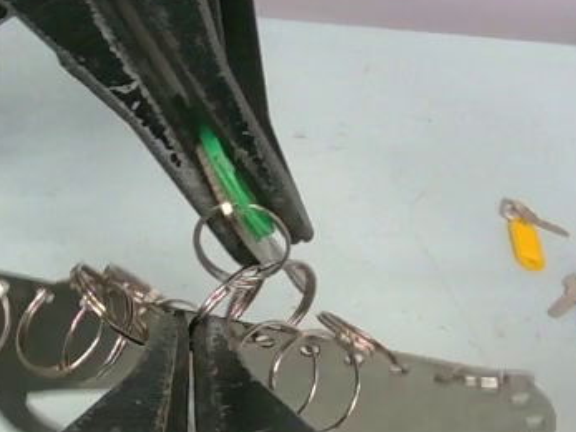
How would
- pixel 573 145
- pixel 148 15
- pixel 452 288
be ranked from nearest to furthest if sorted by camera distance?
pixel 148 15
pixel 452 288
pixel 573 145

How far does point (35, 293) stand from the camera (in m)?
0.157

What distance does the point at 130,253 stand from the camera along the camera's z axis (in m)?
0.443

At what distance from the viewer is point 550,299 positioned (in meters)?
0.513

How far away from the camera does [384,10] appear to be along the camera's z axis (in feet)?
2.600

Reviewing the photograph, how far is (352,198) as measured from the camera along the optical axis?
1.750 ft

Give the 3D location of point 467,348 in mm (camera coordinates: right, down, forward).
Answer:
(110, 83, 462)

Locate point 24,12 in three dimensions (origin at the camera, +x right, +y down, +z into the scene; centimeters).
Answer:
(-4.5, -3.4, 11.7)

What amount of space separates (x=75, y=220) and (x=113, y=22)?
0.348 meters

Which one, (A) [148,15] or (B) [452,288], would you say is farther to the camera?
(B) [452,288]

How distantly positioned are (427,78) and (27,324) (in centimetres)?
57.5

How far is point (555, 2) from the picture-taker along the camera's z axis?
2.740 feet

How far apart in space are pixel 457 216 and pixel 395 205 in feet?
0.154

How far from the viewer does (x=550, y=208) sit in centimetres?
58.7

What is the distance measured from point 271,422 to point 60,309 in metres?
0.085

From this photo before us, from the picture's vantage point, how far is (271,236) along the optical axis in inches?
5.48

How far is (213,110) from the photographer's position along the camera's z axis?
0.419ft

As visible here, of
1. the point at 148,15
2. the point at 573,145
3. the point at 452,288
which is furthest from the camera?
the point at 573,145

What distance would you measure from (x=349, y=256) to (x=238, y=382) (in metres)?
0.394

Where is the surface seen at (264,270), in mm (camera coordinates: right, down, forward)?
(-5, 11, 145)

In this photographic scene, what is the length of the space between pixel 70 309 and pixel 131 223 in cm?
31.0

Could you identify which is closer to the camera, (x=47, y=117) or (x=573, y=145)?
(x=47, y=117)
